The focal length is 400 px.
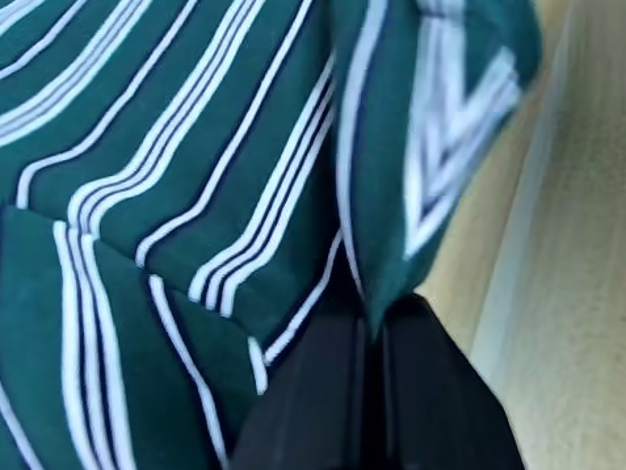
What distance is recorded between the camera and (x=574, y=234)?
0.129m

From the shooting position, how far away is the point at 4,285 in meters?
0.127

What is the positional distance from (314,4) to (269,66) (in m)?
0.029

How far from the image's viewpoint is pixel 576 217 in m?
0.131

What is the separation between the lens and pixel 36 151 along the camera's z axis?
15.9 centimetres

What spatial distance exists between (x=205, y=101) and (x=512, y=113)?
0.110 metres

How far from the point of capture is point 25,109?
0.562 feet

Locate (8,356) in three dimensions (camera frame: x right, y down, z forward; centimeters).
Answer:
(-8.8, 3.5, 11.9)

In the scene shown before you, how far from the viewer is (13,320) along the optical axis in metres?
0.122

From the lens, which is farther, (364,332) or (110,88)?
(110,88)

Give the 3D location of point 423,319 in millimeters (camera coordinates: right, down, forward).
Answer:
(20, 15, 70)

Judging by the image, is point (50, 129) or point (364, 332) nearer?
point (364, 332)

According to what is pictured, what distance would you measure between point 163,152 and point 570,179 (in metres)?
0.142

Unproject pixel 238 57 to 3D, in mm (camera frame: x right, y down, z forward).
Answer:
(-26, -63, 154)

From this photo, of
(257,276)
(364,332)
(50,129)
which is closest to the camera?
(364,332)

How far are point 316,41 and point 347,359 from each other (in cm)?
12.1

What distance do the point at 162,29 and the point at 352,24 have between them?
8.4 cm

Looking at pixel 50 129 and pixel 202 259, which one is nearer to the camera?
pixel 202 259

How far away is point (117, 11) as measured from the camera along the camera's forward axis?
0.603ft

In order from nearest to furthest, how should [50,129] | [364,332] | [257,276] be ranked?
1. [364,332]
2. [257,276]
3. [50,129]

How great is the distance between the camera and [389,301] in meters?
0.075

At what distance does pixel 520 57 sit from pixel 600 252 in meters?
0.077

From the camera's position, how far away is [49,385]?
0.114 m
